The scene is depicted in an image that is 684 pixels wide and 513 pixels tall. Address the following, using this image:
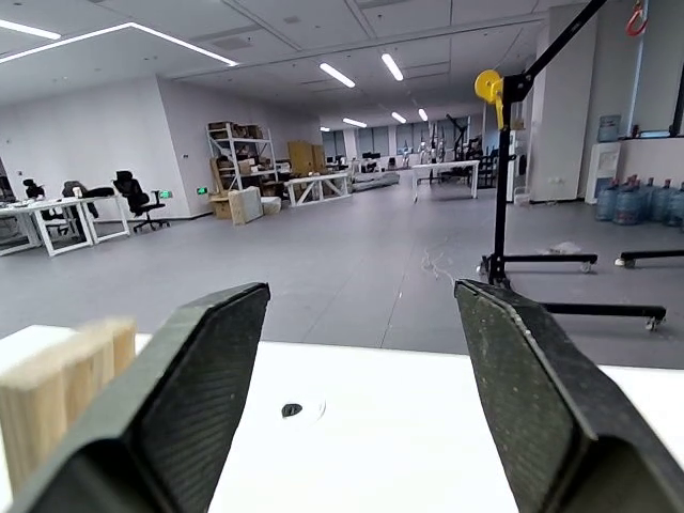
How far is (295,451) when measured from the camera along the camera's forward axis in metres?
0.343

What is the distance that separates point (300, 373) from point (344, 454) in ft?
0.501

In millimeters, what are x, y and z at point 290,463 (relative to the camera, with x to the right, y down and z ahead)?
(-66, 195, 331)

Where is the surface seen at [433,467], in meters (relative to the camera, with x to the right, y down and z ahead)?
(0.076, 0.188, 0.313)

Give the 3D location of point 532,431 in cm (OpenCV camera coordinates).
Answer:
(3.4, 3.0, 6.2)

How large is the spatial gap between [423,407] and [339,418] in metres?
0.101

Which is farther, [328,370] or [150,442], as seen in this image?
[328,370]

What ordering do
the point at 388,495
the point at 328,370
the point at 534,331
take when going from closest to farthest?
1. the point at 534,331
2. the point at 388,495
3. the point at 328,370

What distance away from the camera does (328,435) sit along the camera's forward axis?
0.359 meters

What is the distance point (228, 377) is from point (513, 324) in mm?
64

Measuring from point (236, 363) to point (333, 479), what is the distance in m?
0.290

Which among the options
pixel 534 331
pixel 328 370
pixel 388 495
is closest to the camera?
pixel 534 331

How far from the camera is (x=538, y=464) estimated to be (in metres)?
0.061

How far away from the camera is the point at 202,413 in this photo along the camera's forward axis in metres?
0.065

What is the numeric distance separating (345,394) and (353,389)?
0.042 ft

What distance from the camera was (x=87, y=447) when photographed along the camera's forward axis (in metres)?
0.047

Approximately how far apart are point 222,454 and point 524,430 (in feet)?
0.210

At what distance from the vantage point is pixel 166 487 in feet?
0.184

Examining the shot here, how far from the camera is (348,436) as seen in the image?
355 mm

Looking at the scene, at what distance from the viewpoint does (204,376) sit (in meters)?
0.065

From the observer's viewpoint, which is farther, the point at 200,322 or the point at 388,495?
the point at 388,495

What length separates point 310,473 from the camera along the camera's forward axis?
1.042ft

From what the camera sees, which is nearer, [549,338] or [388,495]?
[549,338]
